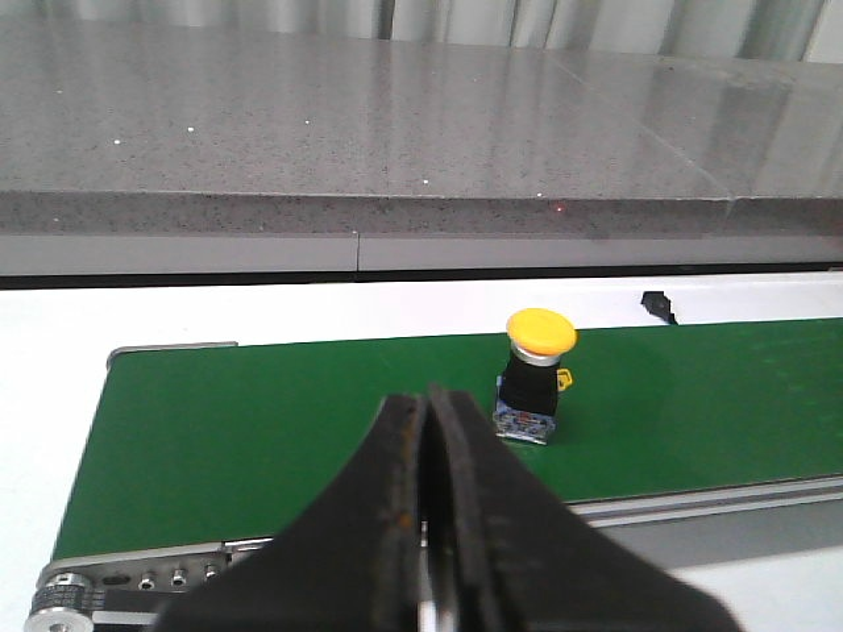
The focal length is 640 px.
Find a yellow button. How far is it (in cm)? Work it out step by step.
Location: (543, 332)
Edge pixels: (507, 331), (576, 331)
Size in pixels = 576 - 507 = 69 px
Actual size ~ 3.9 cm
Distance from the camera = focal length * actual size / size in pixels = 640 * 3.9 / 69 = 36.2 cm
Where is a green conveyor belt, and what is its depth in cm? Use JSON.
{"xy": [215, 444], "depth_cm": 36.0}
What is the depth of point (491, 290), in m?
0.647
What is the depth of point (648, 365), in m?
0.450
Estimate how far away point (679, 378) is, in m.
0.440
